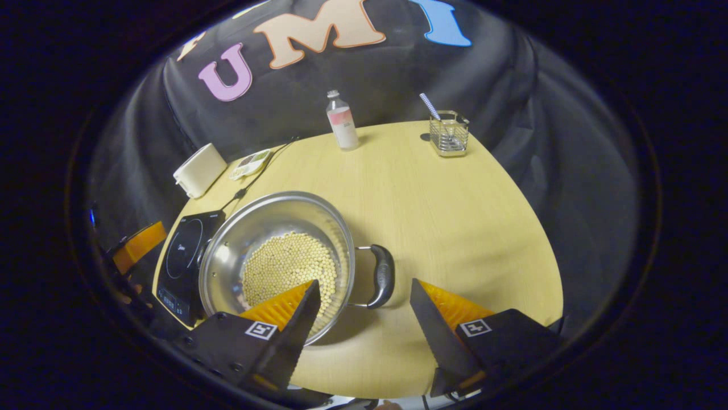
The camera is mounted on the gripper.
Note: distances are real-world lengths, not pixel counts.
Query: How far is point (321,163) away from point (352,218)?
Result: 24.1 cm.
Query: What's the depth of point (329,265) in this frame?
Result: 27.2 cm.
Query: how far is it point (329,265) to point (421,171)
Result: 28.1 cm.
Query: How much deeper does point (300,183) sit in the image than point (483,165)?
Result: 8.9 cm.
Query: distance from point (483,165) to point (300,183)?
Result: 44.5 cm.
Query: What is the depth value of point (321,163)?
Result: 47.8 cm.
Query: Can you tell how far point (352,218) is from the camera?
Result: 32.6 cm.
